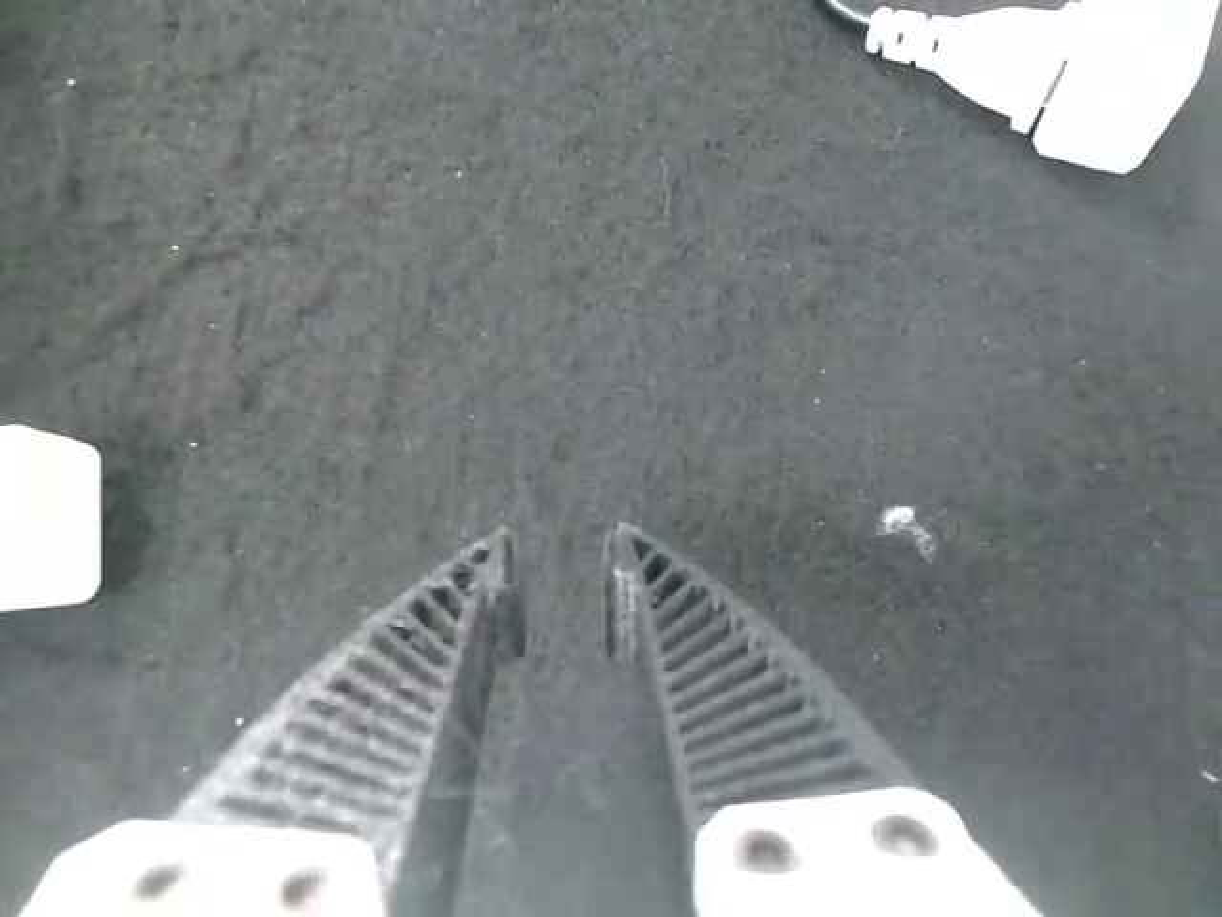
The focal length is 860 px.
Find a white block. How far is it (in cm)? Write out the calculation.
Location: (48, 472)
Endpoints: (50, 434), (50, 604)
Span in the image = 604 - 434 = 170 px
Actual span: about 2.9 cm
Distance = focal length * actual span / span in the image = 860 * 2.9 / 170 = 14.7 cm
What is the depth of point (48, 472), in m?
0.149
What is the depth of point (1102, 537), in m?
0.163
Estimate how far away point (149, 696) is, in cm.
15.8
